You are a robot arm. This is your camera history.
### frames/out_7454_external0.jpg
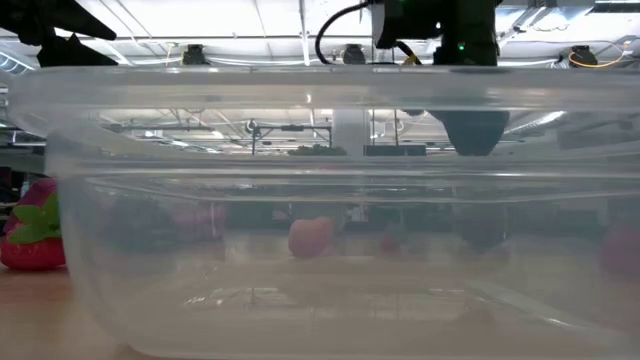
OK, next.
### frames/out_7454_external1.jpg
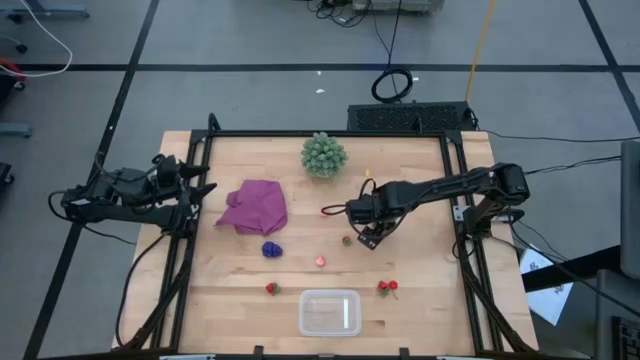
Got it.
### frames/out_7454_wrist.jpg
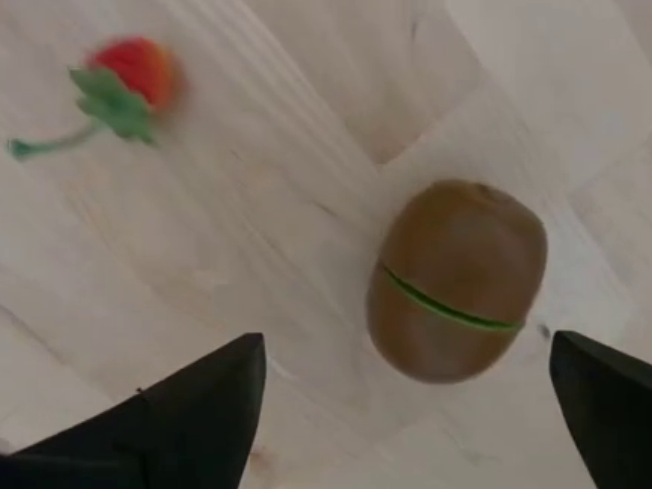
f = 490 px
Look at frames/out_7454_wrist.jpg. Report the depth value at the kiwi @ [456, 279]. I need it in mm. 155 millimeters
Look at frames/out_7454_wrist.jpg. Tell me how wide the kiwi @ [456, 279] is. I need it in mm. 55 millimeters
